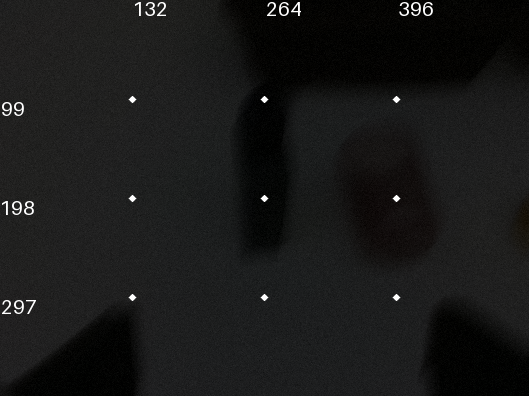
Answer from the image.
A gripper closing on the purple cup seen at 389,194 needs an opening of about 6.5 cm.
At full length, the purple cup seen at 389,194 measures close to 11.3 cm.
